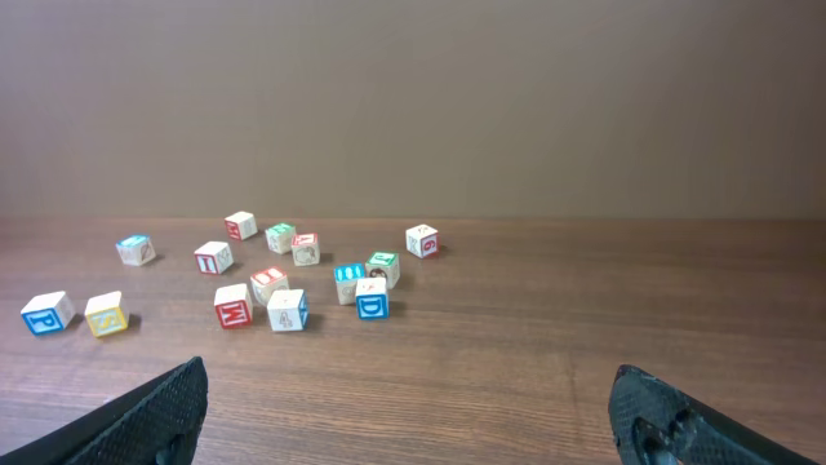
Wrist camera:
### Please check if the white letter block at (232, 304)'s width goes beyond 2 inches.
Nope

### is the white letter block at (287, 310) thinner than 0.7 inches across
Nope

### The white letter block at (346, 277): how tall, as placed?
Its top is 1.3 inches up.

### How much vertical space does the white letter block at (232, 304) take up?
It's 1.2 inches tall.

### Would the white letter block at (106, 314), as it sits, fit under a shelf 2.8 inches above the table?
Yep

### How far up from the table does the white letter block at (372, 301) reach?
It's 1.3 inches tall.

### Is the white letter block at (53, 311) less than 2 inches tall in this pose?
Yep

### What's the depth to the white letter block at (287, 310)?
15.9 inches from the camera.

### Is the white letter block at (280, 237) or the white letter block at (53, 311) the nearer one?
I'd say the white letter block at (53, 311).

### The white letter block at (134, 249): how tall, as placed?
Its top is 1.2 inches up.

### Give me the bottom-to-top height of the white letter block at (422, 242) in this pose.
It's 1.3 inches tall.

